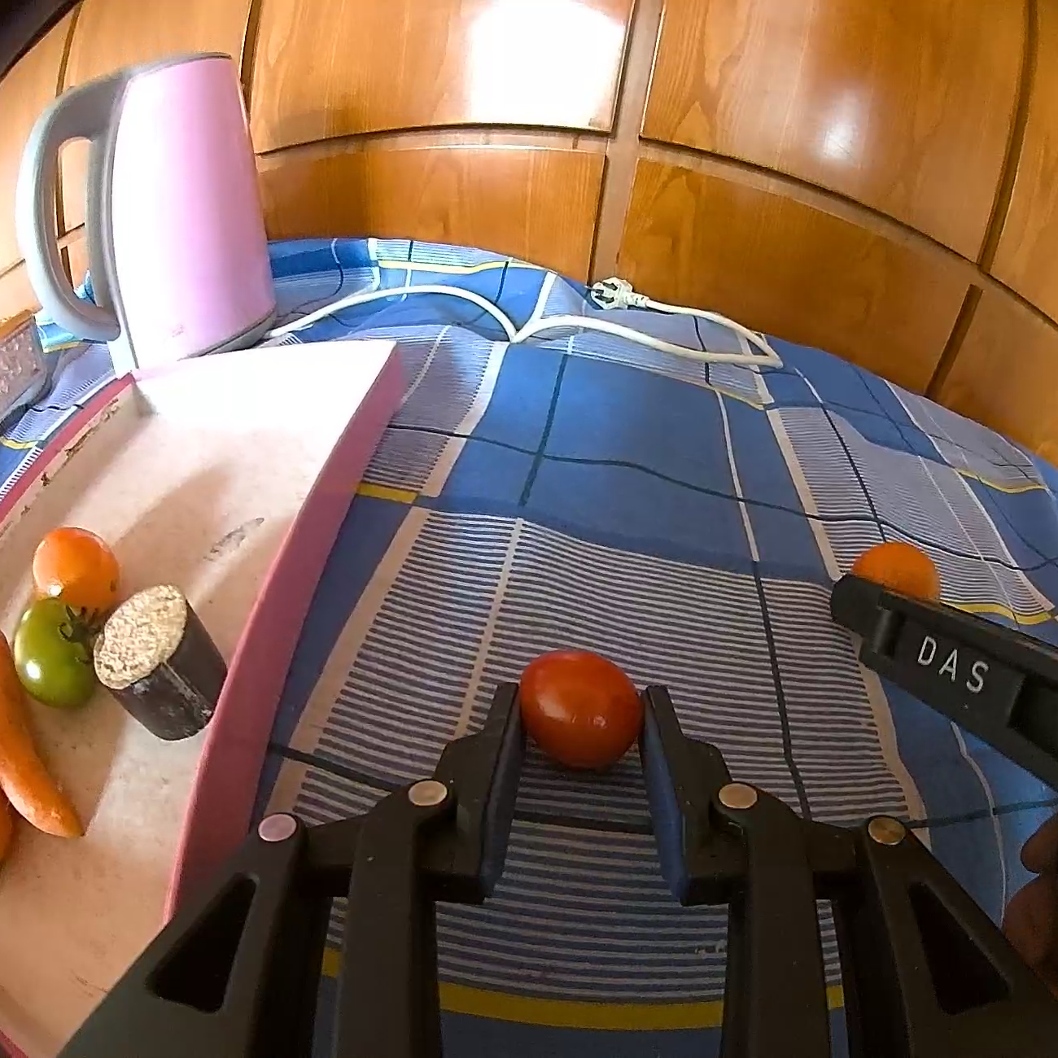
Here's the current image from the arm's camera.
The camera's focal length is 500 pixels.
**Question:** Looking at the picture, what's the actual width of the red tomato in centimetres? No need to be exact.
**Answer:** 3cm

**Question:** Give the depth of the dark cylinder relative to the camera.
1. 4cm
2. 1cm
3. 8cm
4. 2cm
**Answer:** 3. 8cm

**Question:** What's the distance from my viewpoint to the pink-edged board?
1. 6cm
2. 18cm
3. 4cm
4. 11cm
**Answer:** 2. 18cm

